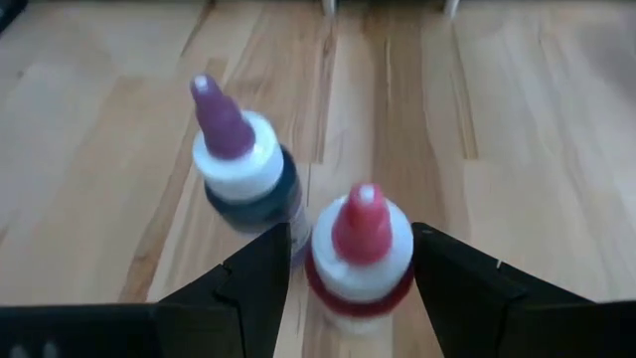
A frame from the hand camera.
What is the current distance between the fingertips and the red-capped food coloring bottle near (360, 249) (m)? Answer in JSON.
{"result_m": 0.026}
